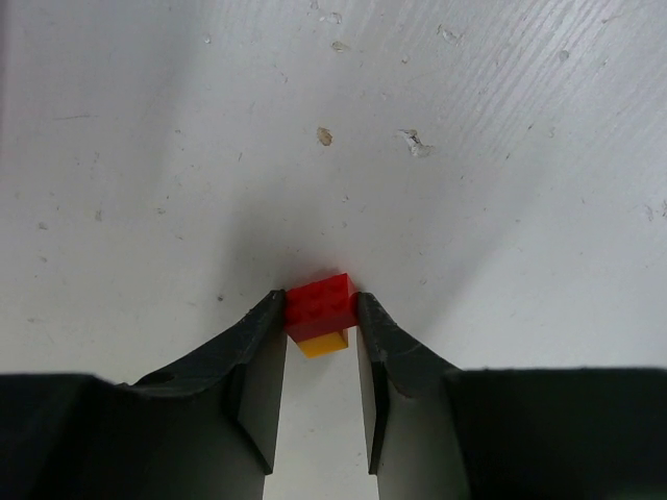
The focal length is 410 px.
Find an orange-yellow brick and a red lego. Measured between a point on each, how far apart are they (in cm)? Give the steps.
Orange-yellow brick: pixel (318, 346), depth ≈ 14.8 cm
Red lego: pixel (320, 307), depth ≈ 13.7 cm
Difference in the image plane ≈ 1.5 cm
Depth difference = 14.8 - 13.7 = 1.1 cm
Straight-line distance = sqrt(difference in the image plane^2 + depth difference^2) = sqrt(1.5^2 + 1.1^2) = 1.9 cm
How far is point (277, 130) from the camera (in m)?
0.119
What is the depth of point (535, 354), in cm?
16.5
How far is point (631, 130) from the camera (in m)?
0.120
